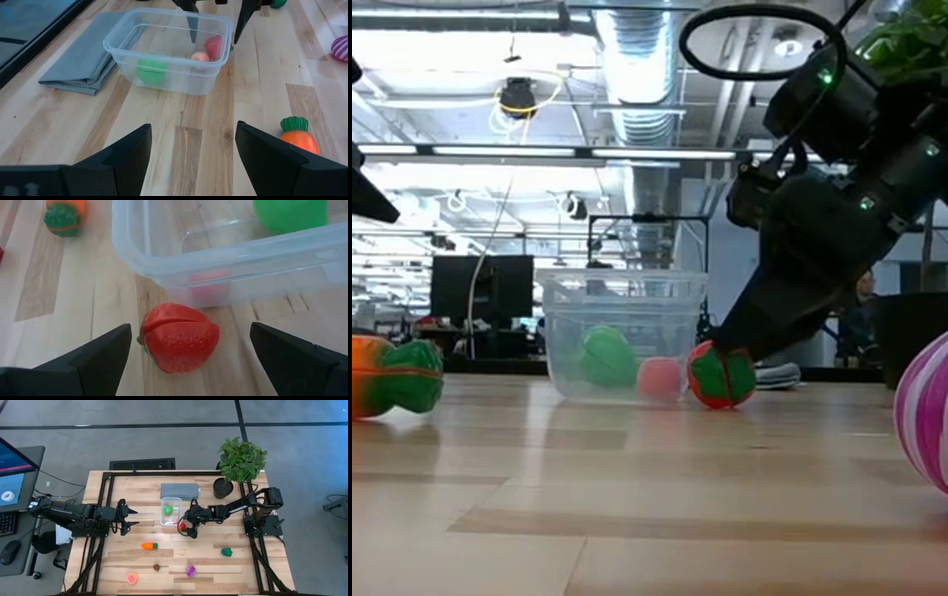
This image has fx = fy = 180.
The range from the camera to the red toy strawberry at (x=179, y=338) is 9.9 centimetres.
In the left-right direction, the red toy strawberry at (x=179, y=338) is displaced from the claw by 0.8 centimetres left.
